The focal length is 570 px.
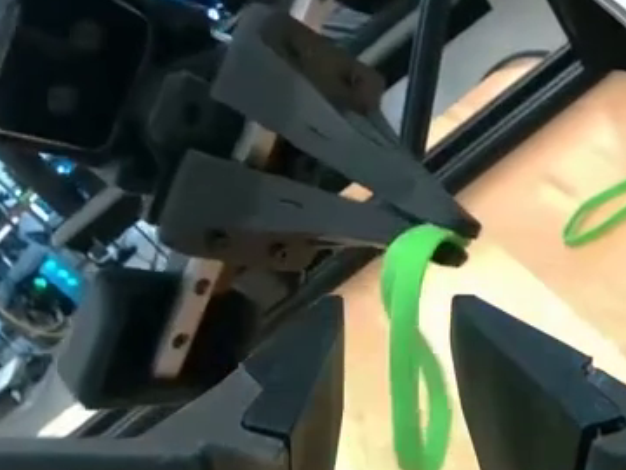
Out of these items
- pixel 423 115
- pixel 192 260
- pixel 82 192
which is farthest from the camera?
pixel 82 192

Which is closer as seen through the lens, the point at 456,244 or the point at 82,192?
the point at 456,244

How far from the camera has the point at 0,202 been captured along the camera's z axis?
478.3 cm

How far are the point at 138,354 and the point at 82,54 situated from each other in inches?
3.57

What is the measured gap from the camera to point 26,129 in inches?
5.96

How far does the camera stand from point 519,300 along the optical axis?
13.61 inches

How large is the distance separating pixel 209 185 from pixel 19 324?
4604 mm

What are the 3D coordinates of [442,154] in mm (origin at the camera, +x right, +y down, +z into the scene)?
(120, -74, 511)

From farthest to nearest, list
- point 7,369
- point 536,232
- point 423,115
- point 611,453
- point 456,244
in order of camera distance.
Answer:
point 7,369 → point 423,115 → point 536,232 → point 456,244 → point 611,453

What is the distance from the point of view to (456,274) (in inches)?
15.99

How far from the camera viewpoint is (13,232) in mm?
4693

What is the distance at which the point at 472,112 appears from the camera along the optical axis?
0.575 metres

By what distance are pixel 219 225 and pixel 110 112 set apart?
0.049m

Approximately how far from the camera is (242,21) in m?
0.150

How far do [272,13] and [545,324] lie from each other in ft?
0.813

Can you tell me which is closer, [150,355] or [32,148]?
[32,148]

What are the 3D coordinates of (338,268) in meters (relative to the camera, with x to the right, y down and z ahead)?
(0.023, 0.030, 0.501)

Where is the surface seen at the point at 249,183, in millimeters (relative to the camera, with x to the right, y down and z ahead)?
(-17, -14, 156)

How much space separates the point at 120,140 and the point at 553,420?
0.148m

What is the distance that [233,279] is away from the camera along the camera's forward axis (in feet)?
0.649

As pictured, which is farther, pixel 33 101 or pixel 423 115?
pixel 423 115

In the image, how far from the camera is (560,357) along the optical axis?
0.074m

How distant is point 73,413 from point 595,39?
666mm
